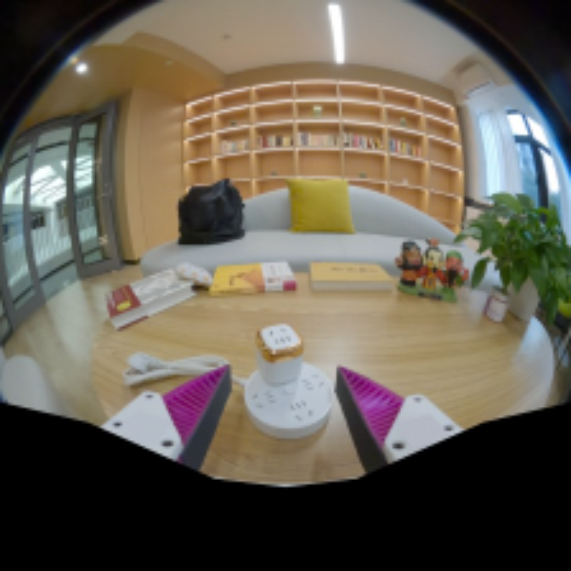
Measure the straight-line distance from point [164, 353] to point [396, 383].
Options: 55.4 centimetres | 35.6 centimetres
35.6 centimetres
Estimate the camera's range to point [426, 136].
Options: 187.7 centimetres | 381.9 centimetres | 267.8 centimetres | 544.6 centimetres
187.7 centimetres
Quick one: depth of point [396, 383]?
Options: 14.3 centimetres | 25.4 centimetres
25.4 centimetres
